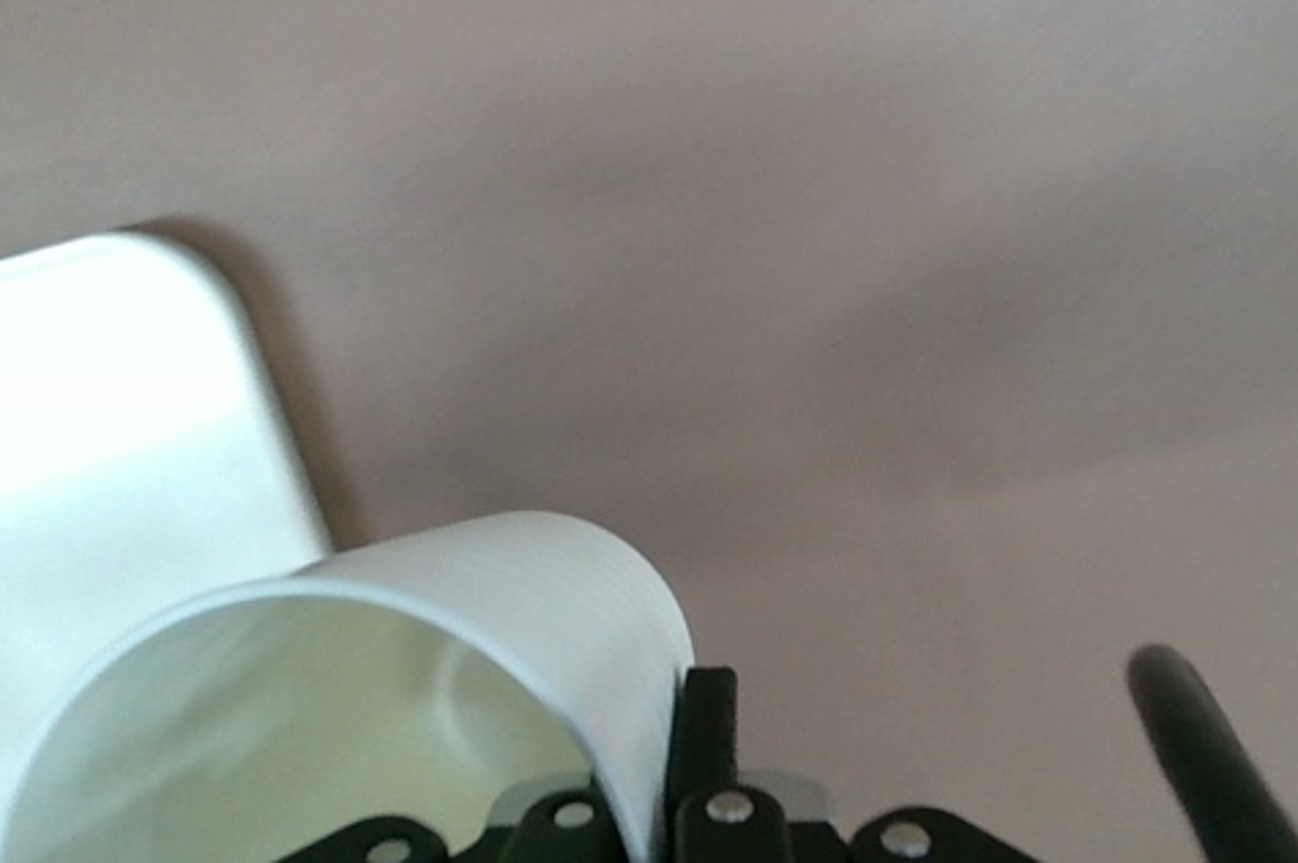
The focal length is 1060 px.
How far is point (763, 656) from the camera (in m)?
0.311
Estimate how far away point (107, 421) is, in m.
0.311
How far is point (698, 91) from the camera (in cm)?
27.2
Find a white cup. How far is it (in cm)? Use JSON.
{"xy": [413, 675], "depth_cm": 19.5}
